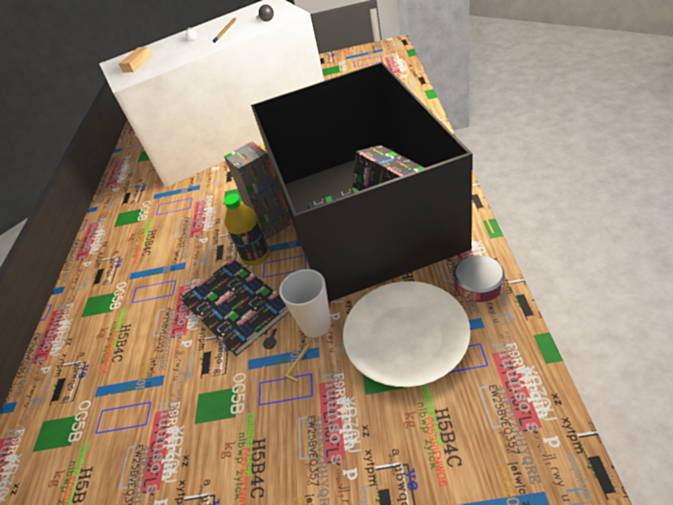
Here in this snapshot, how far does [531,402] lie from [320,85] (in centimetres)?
74.0

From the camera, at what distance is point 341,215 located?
782mm

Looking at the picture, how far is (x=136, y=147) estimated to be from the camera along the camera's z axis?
1465 millimetres

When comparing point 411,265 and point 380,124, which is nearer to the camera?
point 411,265

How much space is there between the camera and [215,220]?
114.6 cm

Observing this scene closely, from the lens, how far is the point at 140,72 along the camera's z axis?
3.773 ft

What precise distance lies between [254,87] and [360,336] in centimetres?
73.8

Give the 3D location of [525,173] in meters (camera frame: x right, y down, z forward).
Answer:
(0.915, -0.381, 2.383)

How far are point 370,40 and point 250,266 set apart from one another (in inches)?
58.64

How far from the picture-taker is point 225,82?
3.946ft

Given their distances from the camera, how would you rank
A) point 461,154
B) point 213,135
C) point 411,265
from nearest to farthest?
point 461,154 → point 411,265 → point 213,135

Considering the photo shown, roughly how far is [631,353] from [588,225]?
0.631 metres

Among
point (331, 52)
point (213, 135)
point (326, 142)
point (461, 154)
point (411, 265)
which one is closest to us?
point (461, 154)

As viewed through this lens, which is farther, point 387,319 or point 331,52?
point 331,52

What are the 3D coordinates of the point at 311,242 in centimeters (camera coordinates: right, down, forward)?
(-4.0, -1.6, 80.2)

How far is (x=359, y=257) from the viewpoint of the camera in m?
0.858

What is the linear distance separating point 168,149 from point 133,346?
1.742 ft

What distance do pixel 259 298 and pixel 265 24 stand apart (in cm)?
70.7

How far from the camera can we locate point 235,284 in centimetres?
96.8

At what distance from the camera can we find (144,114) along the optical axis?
3.782ft

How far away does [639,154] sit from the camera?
2.324m

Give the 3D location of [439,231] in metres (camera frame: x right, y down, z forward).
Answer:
(0.183, -0.038, 0.874)
